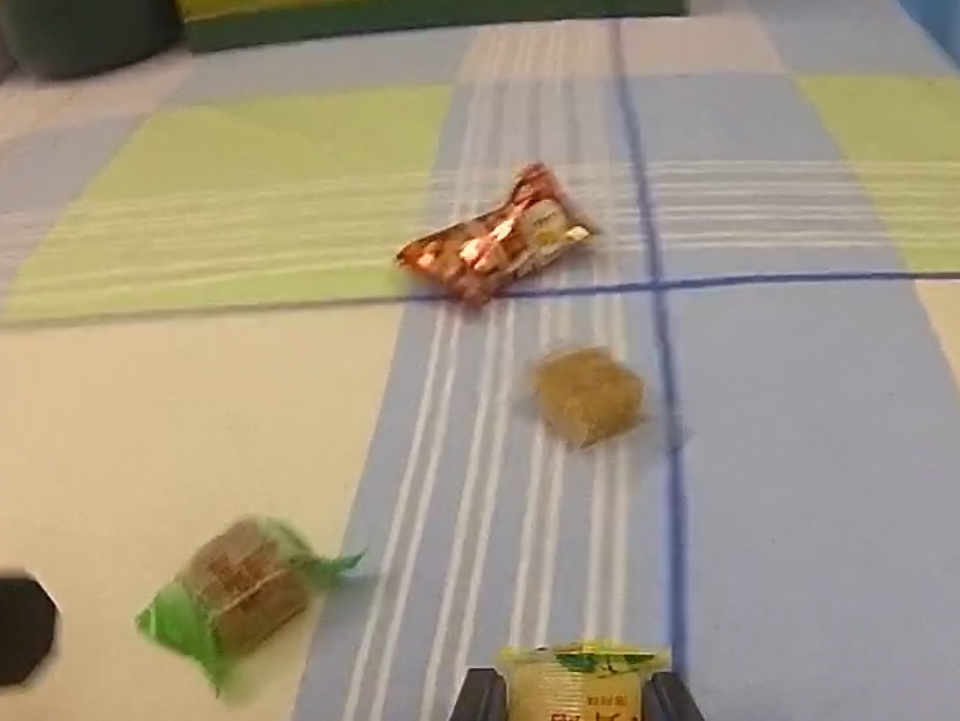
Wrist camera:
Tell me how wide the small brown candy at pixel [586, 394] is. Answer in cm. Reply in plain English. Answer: The small brown candy at pixel [586, 394] has a width of 2.5 centimeters.
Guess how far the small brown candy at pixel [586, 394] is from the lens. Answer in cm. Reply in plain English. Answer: The small brown candy at pixel [586, 394] appears at a camera distance of 23.2 centimeters.
